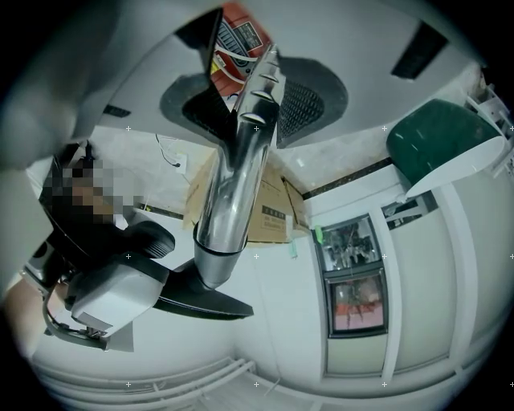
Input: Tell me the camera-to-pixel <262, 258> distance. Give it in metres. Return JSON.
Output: {"answer_m": 1.62}
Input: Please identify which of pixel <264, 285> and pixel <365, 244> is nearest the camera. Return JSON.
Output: {"answer": "pixel <365, 244>"}
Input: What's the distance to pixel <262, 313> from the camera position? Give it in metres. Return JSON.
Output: {"answer_m": 1.35}
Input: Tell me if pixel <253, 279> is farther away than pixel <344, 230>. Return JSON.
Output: {"answer": true}
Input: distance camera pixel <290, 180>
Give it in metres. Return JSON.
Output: {"answer_m": 1.22}
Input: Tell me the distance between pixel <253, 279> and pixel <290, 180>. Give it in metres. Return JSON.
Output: {"answer_m": 1.42}
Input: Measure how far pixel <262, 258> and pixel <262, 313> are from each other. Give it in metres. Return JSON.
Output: {"answer_m": 0.79}
